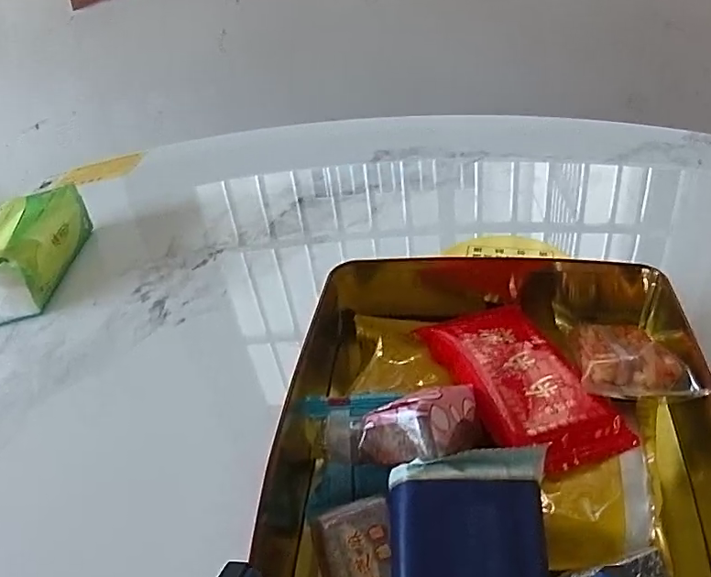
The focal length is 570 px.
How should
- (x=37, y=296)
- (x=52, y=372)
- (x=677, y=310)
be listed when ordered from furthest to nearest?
1. (x=37, y=296)
2. (x=52, y=372)
3. (x=677, y=310)

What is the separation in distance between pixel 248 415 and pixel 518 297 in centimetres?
15.5

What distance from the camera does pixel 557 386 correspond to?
228 mm

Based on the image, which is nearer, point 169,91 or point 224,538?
point 224,538

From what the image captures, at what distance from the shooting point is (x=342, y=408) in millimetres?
240

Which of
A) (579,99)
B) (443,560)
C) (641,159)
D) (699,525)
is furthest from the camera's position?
(579,99)

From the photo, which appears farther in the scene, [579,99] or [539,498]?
[579,99]

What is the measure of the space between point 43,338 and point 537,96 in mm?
1049

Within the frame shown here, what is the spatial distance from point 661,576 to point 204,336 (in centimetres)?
28.7

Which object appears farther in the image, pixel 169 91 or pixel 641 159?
pixel 169 91

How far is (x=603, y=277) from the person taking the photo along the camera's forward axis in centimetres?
27.5

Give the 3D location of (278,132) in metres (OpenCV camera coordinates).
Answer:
(-0.091, -0.184, 0.639)

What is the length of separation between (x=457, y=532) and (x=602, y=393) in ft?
0.30

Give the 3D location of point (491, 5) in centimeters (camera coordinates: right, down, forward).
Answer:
(24.7, -58.6, 101.8)

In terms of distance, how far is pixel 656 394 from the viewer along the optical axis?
206mm

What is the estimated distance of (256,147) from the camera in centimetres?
60.6

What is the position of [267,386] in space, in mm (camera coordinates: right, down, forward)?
(-48, 52, 303)

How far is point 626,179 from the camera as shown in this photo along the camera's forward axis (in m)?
0.46

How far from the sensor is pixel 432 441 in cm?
19.6

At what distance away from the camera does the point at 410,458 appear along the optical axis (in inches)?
7.87

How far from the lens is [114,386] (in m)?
0.32

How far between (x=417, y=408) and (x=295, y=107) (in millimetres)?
1076

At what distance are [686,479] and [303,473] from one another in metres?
0.17
